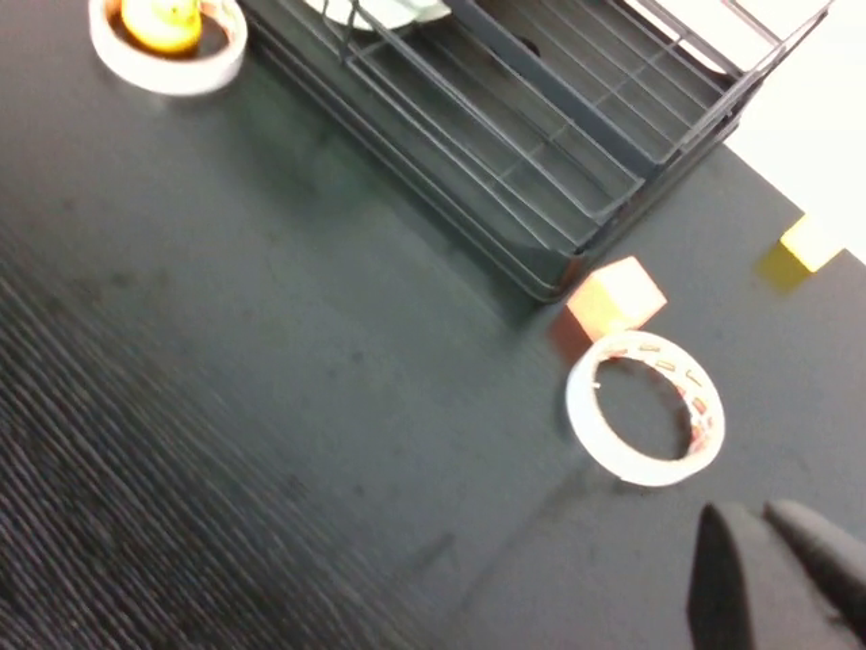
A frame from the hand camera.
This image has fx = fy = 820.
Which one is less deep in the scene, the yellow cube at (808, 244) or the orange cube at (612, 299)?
orange cube
